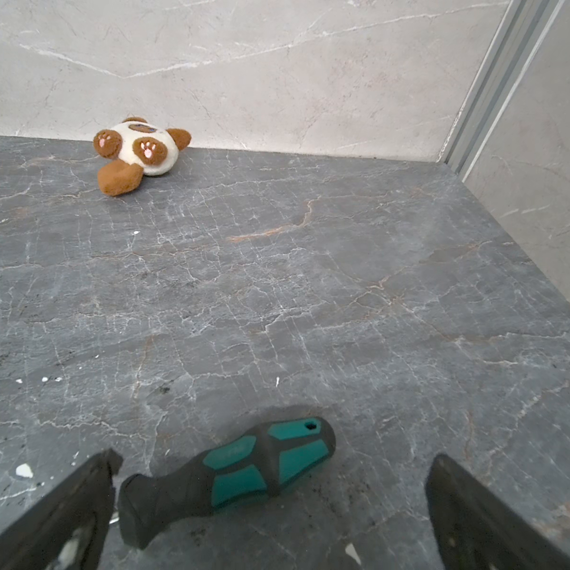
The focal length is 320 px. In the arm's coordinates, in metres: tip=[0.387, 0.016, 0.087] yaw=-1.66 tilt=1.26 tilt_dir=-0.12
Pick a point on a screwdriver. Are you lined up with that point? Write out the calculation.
Screwdriver: at (242, 471)
Spot straight below the gripper: (266, 527)
Offset right in the picture: about -0.012 m
Offset up in the picture: about 0.014 m
Picture right, in the arm's axes = (cos(yaw), sin(yaw)) = (cos(-1.66), sin(-1.66)) = (-0.089, -0.996)
Picture up, in the arm's axes = (-sin(yaw), cos(yaw)) = (0.996, -0.089)
Move = offset right * picture right + offset up * picture up = -0.012 * (-0.089, -0.996) + 0.014 * (0.996, -0.089) = (0.015, 0.011) m
New position = tip + move = (0.387, 0.016) + (0.015, 0.011) = (0.402, 0.027) m
Distance to move = sqrt(0.015^2 + 0.011^2) = 0.019 m
Lined up (within 0.02 m)? 0.019 < 0.02, so yes
